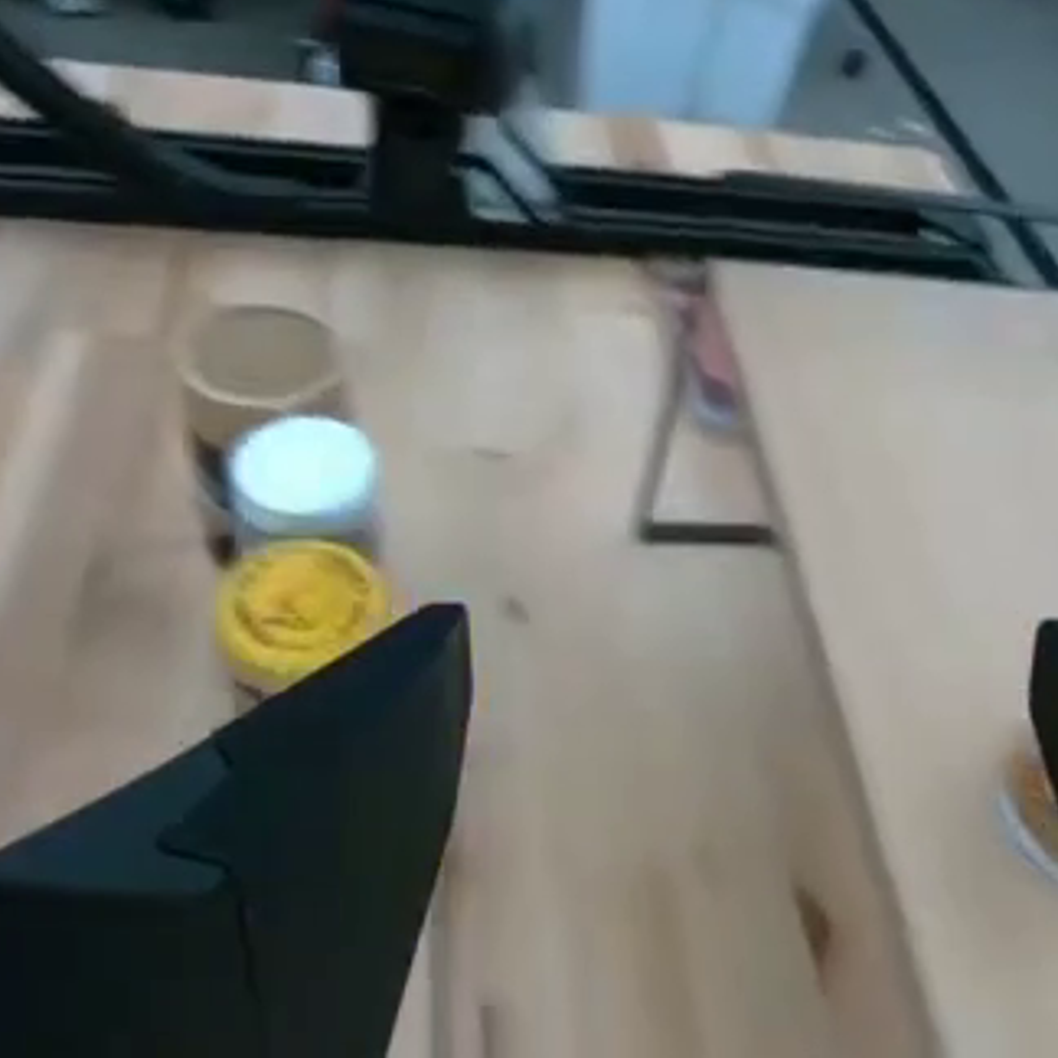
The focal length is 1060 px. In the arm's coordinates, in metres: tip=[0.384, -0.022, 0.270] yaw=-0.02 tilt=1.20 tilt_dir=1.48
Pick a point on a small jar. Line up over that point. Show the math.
Small jar: pixel (302, 468)
Spot straight below the gripper: below the image
Error right in the image ≈ -0.101 m
Error up in the image ≈ 0.187 m
Image right, in the arm's axes = (cos(yaw), sin(yaw)) = (cos(-0.02), sin(-0.02)) = (1.000, -0.020)
Image up, in the arm's axes = (-sin(yaw), cos(yaw)) = (0.020, 1.000)
Move = error right · image right + error up · image up = -0.101 · (1.000, -0.020) + 0.187 · (0.020, 1.000) = (-0.097, 0.189) m
New position = tip + move = (0.384, -0.022) + (-0.097, 0.189) = (0.287, 0.167) m
Distance to move = √((-0.097)² + 0.189²) = 0.212 m
Lined up before moving (within 0.02 m)? 0.212 ≥ 0.02, so no
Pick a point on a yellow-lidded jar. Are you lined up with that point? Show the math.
Yellow-lidded jar: pixel (302, 589)
Spot straight below the gripper: below the image
Error right in the image ≈ -0.089 m
Error up in the image ≈ 0.138 m
Image right, in the arm's axes = (cos(yaw), sin(yaw)) = (cos(-0.02), sin(-0.02)) = (1.000, -0.020)
Image up, in the arm's axes = (-sin(yaw), cos(yaw)) = (0.020, 1.000)
Move = error right · image right + error up · image up = -0.089 · (1.000, -0.020) + 0.138 · (0.020, 1.000) = (-0.086, 0.140) m
New position = tip + move = (0.384, -0.022) + (-0.086, 0.140) = (0.298, 0.118) m
Distance to move = √((-0.086)² + 0.140²) = 0.164 m
Lined up (within 0.02 m)? 0.164 ≥ 0.02, so no
